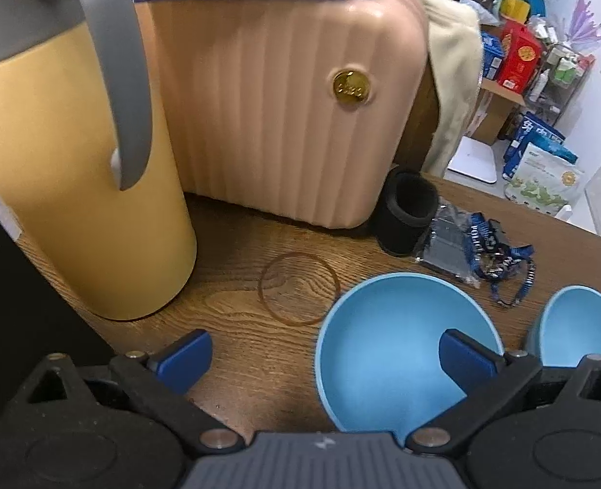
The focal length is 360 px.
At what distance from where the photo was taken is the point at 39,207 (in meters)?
0.169

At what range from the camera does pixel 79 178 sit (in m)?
0.173

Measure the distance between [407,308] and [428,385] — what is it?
7.6 cm

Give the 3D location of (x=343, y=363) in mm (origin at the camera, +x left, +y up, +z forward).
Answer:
(-34, -97, 283)

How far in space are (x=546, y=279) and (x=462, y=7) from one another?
15.75 inches

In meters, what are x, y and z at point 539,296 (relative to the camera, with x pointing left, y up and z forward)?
(-0.282, -0.063, 0.360)

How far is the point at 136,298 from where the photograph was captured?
28.8 cm

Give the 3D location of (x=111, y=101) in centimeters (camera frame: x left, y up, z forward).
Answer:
(8.0, 5.9, 12.8)

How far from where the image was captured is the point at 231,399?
0.283 metres

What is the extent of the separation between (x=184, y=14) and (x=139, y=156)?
119 mm

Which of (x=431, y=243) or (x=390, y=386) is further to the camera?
(x=431, y=243)

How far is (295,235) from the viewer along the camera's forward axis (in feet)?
1.240

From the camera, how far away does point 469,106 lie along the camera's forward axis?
484 millimetres

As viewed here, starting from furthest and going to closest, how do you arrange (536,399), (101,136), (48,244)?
(48,244) > (101,136) > (536,399)

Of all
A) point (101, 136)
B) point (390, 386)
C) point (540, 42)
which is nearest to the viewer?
point (101, 136)

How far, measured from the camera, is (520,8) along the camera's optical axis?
157.0cm

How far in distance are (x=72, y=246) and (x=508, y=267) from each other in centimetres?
41.5

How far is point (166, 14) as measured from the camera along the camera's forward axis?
206 millimetres

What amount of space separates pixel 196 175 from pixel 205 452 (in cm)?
32.1

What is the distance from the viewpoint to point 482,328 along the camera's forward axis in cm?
26.1

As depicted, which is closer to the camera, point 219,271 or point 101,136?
point 101,136

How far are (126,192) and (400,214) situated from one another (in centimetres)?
23.6

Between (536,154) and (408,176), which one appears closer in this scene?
(408,176)
